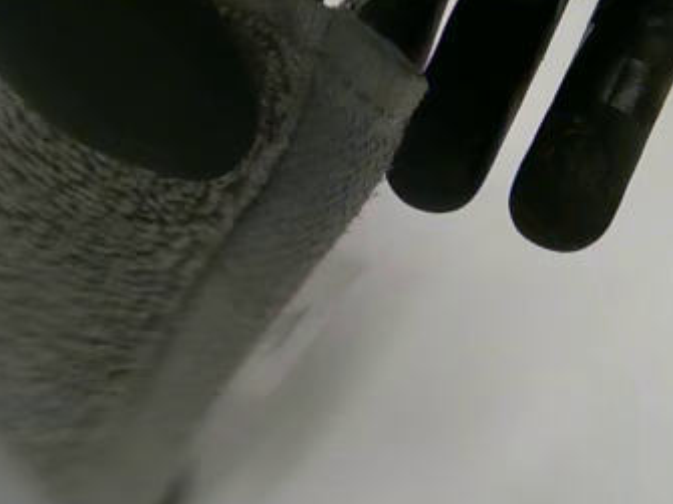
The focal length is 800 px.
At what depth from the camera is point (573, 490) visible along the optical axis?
0.326 m

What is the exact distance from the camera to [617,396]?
36.0 centimetres

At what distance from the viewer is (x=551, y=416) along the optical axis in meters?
0.337

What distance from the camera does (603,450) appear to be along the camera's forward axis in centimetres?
34.2

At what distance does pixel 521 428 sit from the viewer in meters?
0.327

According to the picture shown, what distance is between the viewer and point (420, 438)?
303 mm
